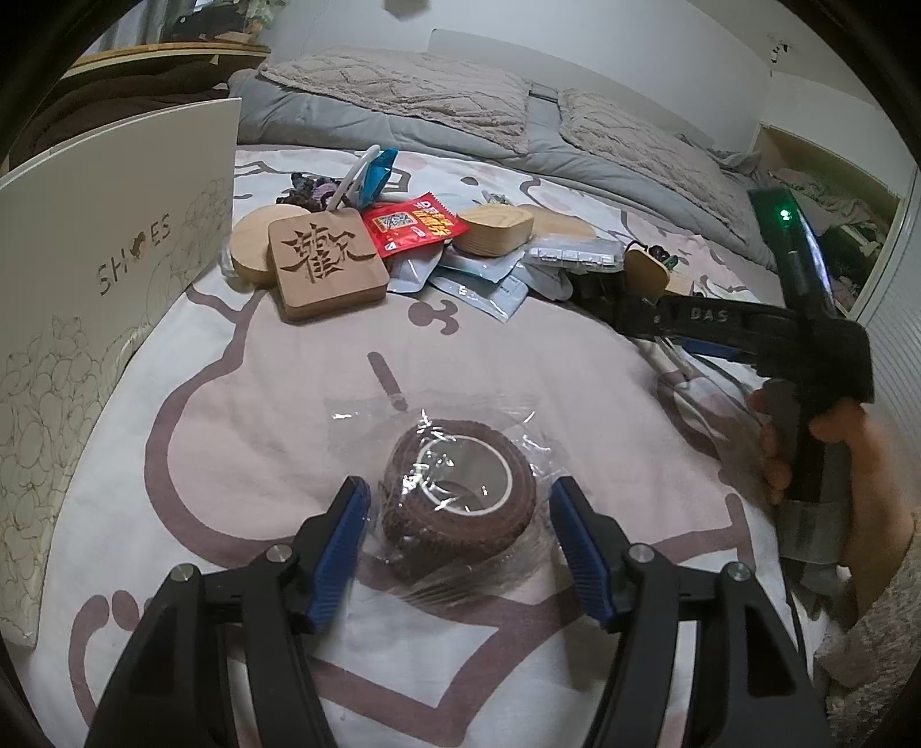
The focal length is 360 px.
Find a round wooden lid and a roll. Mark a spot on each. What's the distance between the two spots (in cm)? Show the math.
Round wooden lid: at (251, 235), depth ~ 18.9 cm
Roll: at (459, 487), depth ~ 9.9 cm
Offset in the image plane ~ 19.1 cm
Depth offset = 18.9 - 9.9 = 9.0 cm
Distance = sqrt(offset in the image plane**2 + depth offset**2) = sqrt(19.1**2 + 9.0**2) = 21.1 cm
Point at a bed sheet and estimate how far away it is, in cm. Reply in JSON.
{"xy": [209, 455], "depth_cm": 10.6}
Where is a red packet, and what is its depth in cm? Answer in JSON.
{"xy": [420, 221], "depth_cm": 22.0}
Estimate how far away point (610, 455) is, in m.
0.142
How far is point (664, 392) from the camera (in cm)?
18.6
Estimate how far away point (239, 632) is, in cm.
6.9
